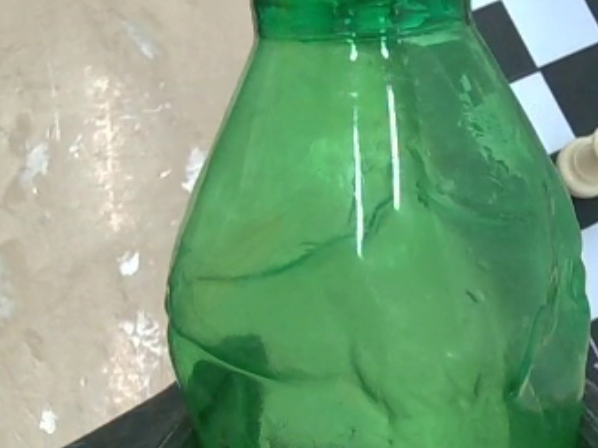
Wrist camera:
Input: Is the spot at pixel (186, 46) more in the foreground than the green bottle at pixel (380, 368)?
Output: Nope.
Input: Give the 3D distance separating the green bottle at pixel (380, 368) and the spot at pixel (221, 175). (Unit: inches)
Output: Around 1.2 inches.
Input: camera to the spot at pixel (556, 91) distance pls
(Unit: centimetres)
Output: Around 30.3 centimetres.
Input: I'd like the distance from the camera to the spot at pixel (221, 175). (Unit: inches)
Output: Around 3.4 inches.
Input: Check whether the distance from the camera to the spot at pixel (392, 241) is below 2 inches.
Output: Nope.
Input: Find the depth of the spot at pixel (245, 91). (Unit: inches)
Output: Around 3.4 inches.
